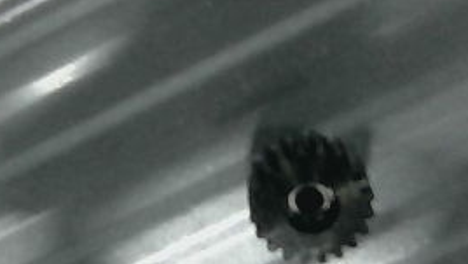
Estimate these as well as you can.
If this image were displayed mirrored, would the small black toothed bearing gear seen at 308,187 show up on the right or left half?
=> left
Moving the small black toothed bearing gear seen at 308,187 away from the photo's centre by pushing: which side is the pusher on, left or right?
=> left
